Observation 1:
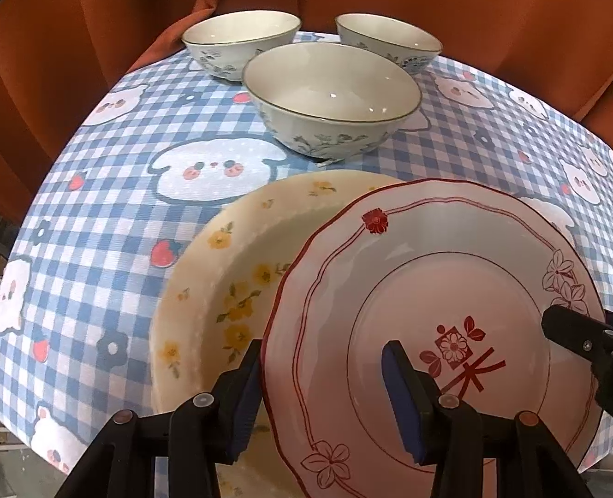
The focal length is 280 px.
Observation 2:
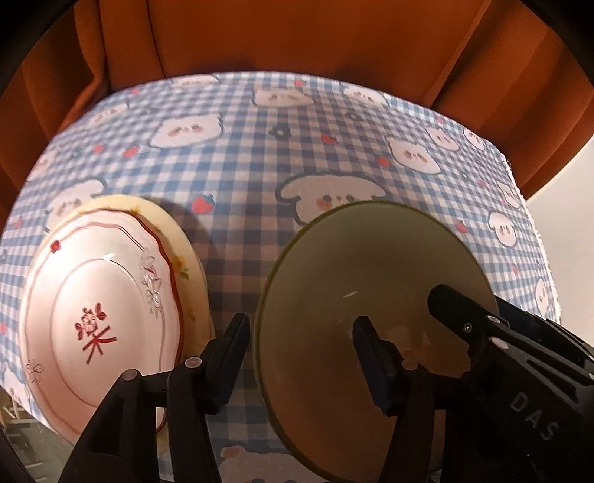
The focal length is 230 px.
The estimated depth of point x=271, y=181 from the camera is 0.22 m.
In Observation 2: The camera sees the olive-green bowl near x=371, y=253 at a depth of 0.11 m.
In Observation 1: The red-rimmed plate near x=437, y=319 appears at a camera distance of 0.12 m.
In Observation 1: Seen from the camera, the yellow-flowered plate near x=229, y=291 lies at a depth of 0.14 m.
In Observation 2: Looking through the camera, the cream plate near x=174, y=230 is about 0.13 m away.
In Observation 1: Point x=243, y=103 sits 0.26 m from the camera.
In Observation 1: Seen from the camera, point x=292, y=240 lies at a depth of 0.15 m.
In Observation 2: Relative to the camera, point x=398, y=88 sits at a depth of 0.36 m.
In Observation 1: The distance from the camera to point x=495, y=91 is 0.34 m.
